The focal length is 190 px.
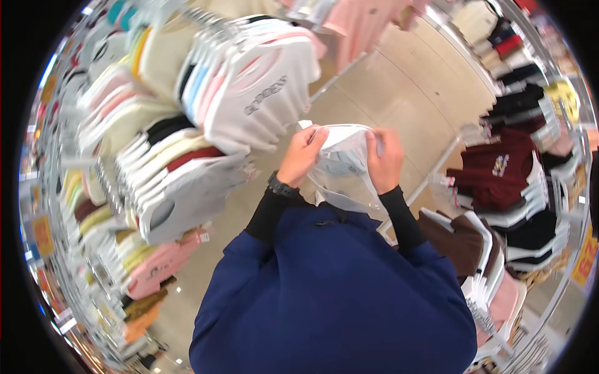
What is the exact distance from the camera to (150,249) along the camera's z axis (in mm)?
511

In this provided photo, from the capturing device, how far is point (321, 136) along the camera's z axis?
333mm

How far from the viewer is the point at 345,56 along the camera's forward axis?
2.360ft

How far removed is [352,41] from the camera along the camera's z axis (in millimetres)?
616

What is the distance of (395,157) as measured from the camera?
318mm

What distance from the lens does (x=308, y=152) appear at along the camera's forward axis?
1.085 feet

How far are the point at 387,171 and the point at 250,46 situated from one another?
0.385 metres

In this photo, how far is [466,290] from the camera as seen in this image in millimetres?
376

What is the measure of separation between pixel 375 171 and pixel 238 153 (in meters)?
0.436

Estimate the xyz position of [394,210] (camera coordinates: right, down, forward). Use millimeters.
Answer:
(167, 36, 374)

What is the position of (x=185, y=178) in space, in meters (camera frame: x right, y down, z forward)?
(-0.329, -0.039, 0.410)

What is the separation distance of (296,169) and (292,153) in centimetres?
3.0

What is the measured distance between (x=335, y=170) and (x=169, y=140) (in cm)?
56.6

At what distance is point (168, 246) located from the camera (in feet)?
2.075

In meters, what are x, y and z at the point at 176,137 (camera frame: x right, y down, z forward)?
(-0.394, -0.161, 0.431)

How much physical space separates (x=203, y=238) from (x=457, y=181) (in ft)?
4.616

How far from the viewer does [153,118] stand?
417 millimetres
